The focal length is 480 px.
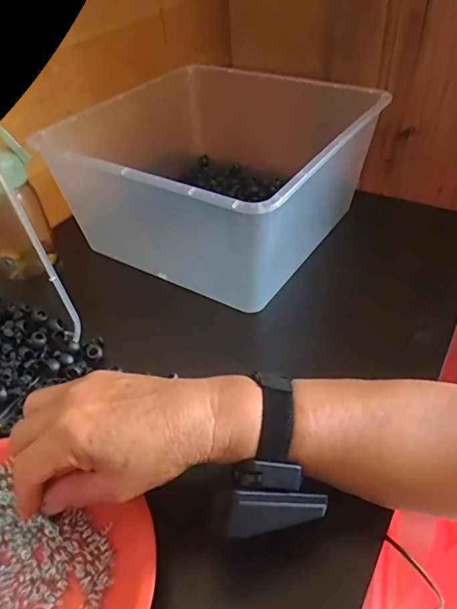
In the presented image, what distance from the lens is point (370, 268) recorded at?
23.61 inches

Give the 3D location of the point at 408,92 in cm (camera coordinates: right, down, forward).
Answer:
(22.4, -26.4, 59.5)

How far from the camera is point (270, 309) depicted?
61.3cm

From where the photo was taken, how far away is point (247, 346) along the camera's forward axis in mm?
584

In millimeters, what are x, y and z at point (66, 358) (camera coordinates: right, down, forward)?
(-149, 49, 438)

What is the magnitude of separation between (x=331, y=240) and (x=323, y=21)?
273 millimetres

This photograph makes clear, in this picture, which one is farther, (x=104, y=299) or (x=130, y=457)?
(x=104, y=299)

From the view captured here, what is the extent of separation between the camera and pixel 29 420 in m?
0.30

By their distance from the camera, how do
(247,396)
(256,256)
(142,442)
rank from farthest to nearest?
(256,256) > (247,396) > (142,442)

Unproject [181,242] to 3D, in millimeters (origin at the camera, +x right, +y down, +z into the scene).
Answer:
(-45, -59, 459)

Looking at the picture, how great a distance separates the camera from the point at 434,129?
618 millimetres

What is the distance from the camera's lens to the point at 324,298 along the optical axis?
61.7cm

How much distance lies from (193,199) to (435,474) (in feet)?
0.88

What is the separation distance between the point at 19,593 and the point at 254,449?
0.17m

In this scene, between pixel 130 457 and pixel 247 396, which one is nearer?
pixel 130 457

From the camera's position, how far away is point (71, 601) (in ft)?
0.98

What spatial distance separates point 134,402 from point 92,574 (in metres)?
0.12

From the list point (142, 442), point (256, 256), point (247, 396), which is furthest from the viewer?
point (256, 256)

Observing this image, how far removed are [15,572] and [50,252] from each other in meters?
0.36

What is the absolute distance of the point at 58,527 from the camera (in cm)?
32.6

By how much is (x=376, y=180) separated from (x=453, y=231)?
130 millimetres

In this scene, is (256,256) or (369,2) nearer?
(256,256)

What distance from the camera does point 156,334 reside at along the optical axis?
60.7 centimetres
